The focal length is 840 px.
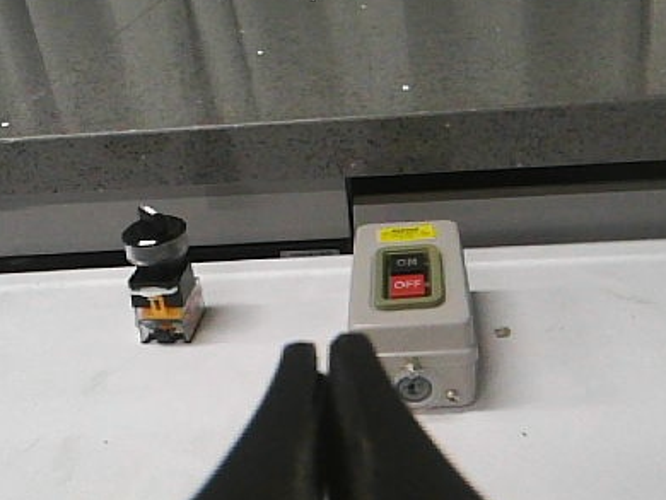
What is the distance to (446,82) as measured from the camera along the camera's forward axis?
1.750ft

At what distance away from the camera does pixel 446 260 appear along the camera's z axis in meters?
0.425

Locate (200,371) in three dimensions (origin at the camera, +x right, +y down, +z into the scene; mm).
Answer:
(-70, 63, 449)

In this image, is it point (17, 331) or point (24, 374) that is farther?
point (17, 331)

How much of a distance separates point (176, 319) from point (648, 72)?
0.317 meters

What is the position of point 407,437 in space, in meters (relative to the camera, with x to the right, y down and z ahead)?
(0.007, 0.019, 0.087)

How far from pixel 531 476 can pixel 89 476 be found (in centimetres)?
19.4

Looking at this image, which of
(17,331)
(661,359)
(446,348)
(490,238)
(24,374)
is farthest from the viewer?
(490,238)

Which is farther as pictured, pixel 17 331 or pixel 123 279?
pixel 123 279

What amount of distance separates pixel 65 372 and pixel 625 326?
29.6 cm

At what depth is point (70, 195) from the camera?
0.539 meters

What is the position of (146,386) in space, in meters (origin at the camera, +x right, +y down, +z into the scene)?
(-0.097, 0.070, 0.442)

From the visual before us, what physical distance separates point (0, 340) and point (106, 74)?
0.758ft

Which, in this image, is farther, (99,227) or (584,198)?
(99,227)

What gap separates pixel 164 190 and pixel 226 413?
17.2 centimetres

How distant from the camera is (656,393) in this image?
15.74 inches

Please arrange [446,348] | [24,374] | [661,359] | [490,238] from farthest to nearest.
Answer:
1. [490,238]
2. [24,374]
3. [661,359]
4. [446,348]

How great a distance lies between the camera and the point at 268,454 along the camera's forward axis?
0.277 ft

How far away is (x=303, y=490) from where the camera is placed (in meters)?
0.078

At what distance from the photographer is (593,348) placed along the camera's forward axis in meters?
0.433

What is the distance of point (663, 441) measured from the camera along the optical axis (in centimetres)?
37.4

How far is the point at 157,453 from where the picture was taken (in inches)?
15.70

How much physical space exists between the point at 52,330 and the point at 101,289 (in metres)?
0.046
